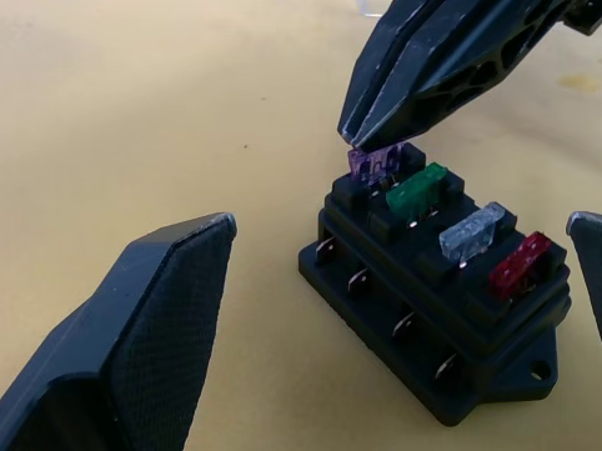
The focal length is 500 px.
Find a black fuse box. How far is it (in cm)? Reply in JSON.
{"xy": [465, 347], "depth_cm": 11.6}
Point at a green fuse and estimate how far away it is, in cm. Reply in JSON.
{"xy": [415, 196], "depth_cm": 12.8}
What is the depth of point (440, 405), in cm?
12.0
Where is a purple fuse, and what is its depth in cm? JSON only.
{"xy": [379, 165], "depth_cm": 13.8}
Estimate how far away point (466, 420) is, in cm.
12.3
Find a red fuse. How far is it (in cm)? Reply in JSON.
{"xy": [510, 277], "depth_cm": 11.3}
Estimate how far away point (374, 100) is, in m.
0.132
